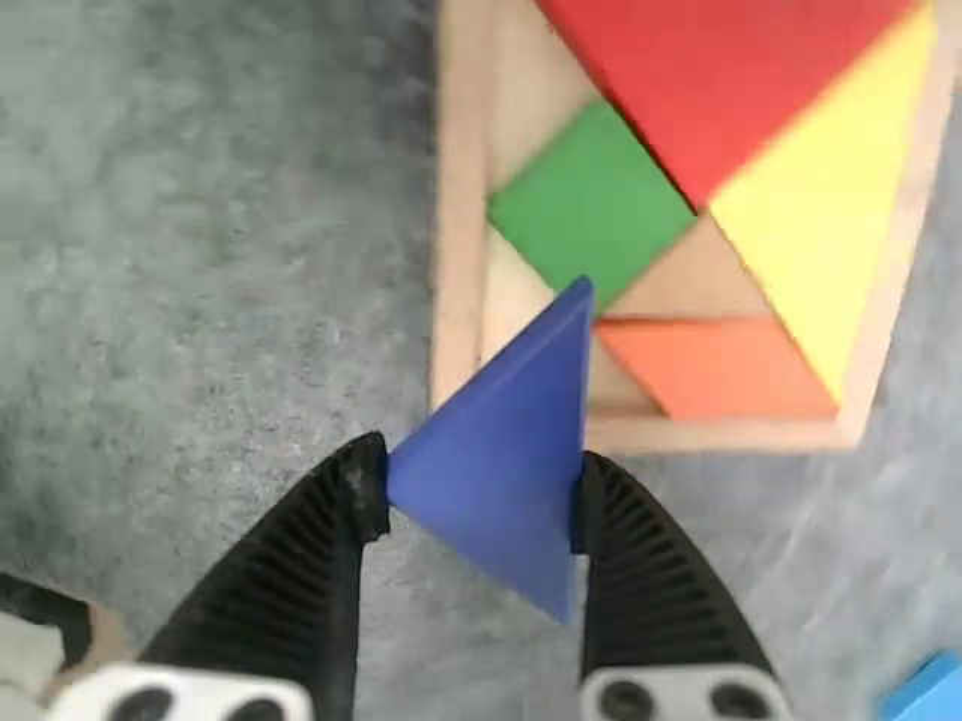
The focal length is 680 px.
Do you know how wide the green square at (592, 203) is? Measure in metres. 0.036 m.
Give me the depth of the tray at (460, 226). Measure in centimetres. 15.2 cm.
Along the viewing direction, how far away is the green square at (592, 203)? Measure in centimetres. 15.6 cm.
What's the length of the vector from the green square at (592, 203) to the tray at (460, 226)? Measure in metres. 0.031 m.
